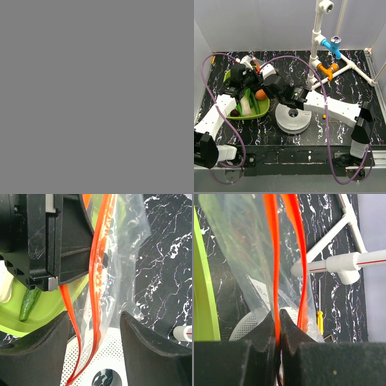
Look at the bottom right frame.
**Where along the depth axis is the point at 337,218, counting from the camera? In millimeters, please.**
around 621 mm

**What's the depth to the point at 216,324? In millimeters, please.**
around 231 mm

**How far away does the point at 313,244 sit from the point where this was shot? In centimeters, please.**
around 52.1 cm

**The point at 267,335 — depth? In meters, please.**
around 0.087 m

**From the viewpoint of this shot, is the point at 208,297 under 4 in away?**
no

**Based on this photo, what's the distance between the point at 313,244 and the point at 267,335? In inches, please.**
around 18.5 in

